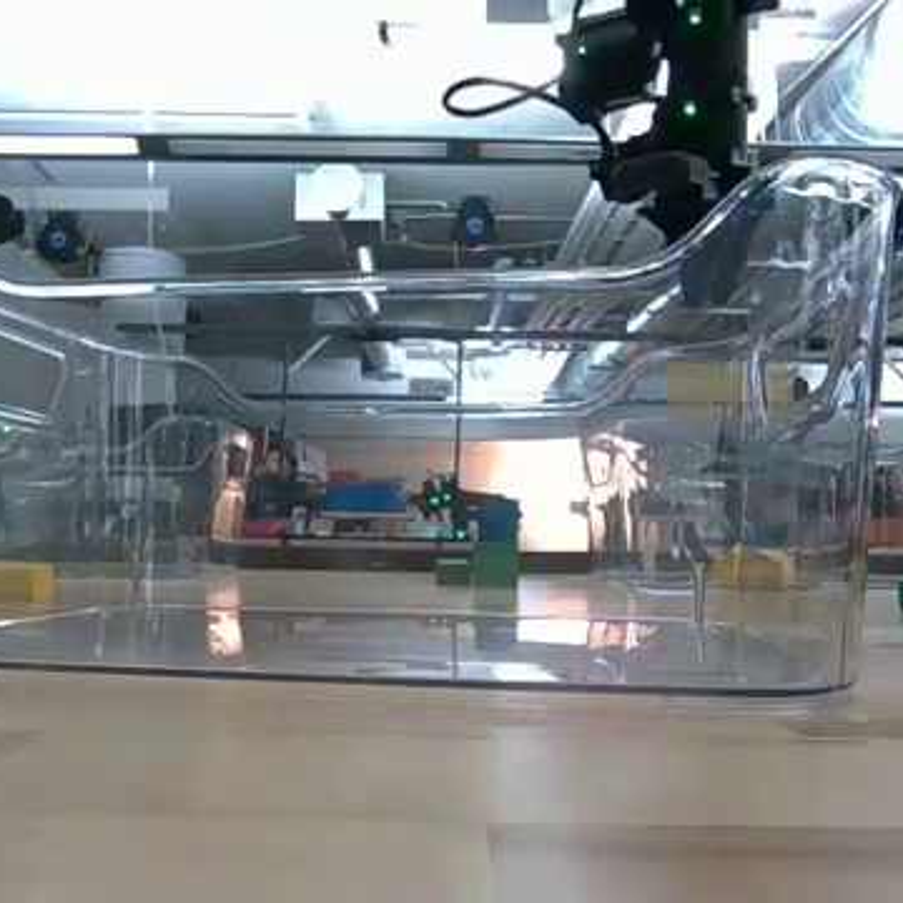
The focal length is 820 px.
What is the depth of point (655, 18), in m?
0.58
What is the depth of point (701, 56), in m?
0.56
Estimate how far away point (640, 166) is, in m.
0.53
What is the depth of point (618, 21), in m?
0.60
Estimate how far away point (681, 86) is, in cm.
57.1
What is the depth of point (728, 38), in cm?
55.7
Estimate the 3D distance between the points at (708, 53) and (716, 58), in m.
0.006
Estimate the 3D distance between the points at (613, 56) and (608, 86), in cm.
2.1
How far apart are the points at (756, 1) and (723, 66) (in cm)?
4.9
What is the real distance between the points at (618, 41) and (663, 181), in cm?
14.1
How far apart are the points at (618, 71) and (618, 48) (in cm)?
1.5
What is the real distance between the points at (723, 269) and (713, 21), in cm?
17.0
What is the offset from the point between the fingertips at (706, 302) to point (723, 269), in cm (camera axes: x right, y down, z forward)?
1.7, -2.6, 0.9
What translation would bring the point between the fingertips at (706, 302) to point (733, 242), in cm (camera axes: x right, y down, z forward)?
2.2, -4.6, 0.4
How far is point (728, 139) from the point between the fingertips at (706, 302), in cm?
11.4
